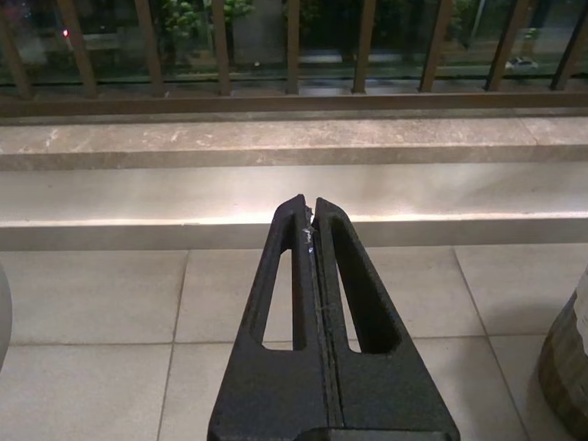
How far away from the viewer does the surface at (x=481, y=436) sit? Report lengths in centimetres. 76.3 cm
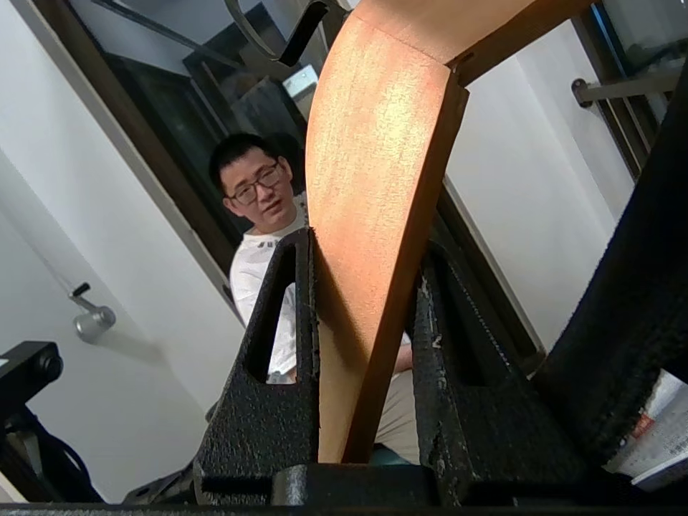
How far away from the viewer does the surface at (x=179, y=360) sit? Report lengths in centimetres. 151.3 cm
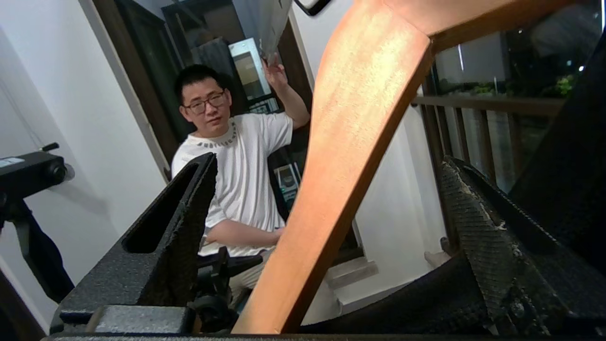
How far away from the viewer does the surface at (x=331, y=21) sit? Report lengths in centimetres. 127.9 cm
